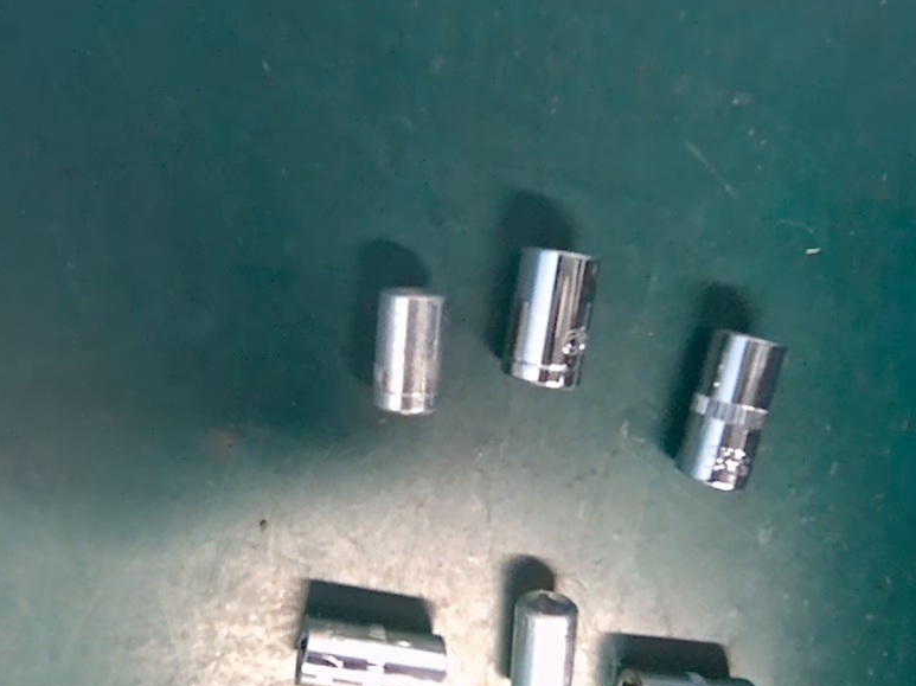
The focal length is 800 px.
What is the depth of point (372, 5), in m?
0.125
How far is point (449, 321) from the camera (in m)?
0.136
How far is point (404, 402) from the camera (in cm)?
13.0
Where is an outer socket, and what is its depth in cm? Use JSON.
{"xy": [556, 286], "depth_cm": 12.7}
